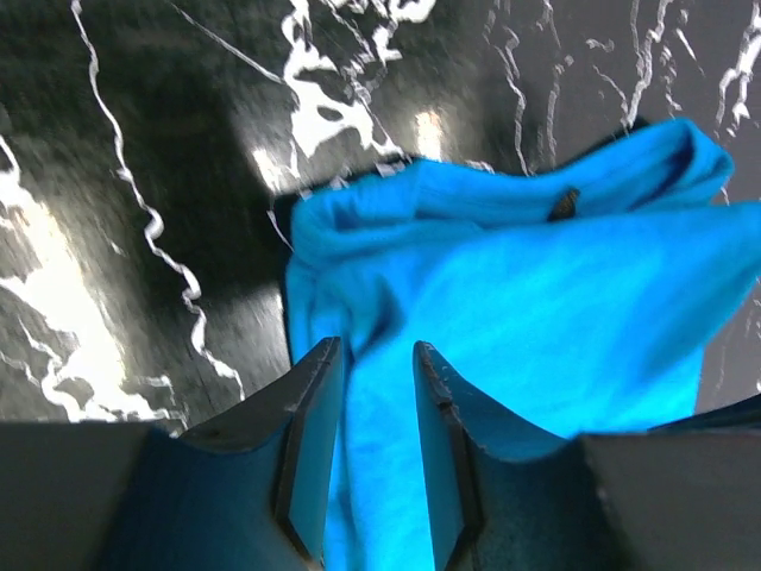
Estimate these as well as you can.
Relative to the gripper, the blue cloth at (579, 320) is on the right.
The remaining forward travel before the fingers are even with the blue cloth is 4.2 cm.
